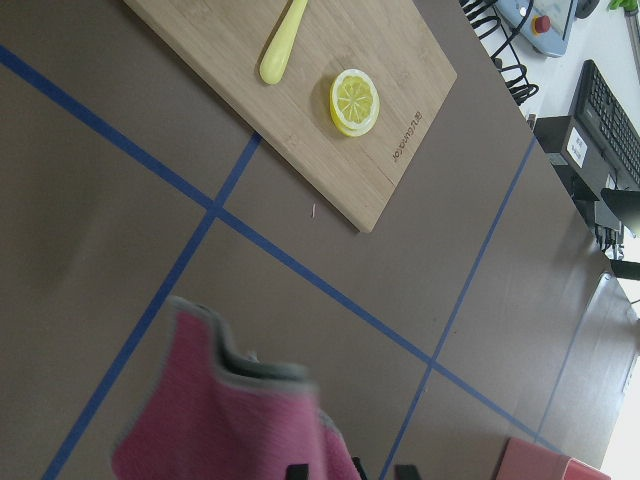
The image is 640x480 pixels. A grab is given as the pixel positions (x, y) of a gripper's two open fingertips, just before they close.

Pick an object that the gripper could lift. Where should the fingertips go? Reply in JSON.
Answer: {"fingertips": [[340, 60], [352, 146]]}

